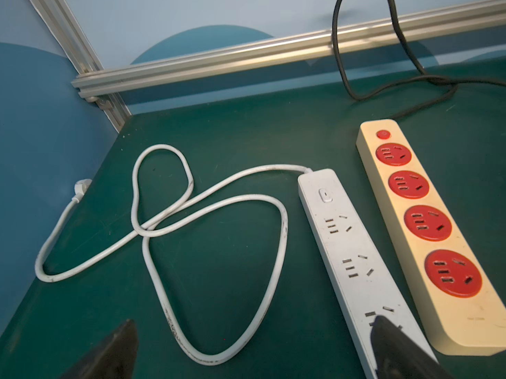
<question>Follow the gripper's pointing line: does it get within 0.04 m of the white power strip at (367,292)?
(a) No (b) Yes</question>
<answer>(a) No</answer>
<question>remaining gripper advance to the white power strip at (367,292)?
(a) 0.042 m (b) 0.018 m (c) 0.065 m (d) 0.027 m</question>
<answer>(c) 0.065 m</answer>
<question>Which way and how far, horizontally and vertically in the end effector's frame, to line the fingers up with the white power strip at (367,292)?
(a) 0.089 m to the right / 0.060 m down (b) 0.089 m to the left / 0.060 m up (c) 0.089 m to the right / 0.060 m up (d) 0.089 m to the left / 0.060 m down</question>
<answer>(a) 0.089 m to the right / 0.060 m down</answer>
